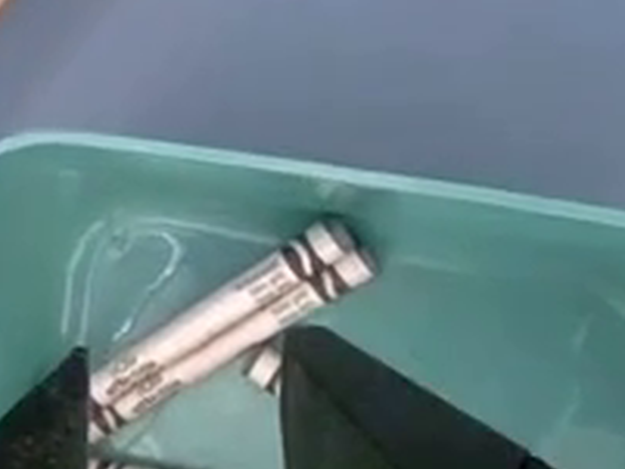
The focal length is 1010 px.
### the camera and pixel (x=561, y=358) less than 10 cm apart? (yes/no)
No

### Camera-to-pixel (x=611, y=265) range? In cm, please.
20.6 cm

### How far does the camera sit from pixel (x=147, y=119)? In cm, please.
24.0 cm

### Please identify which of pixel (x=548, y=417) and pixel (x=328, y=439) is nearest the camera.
Pixel (x=328, y=439)

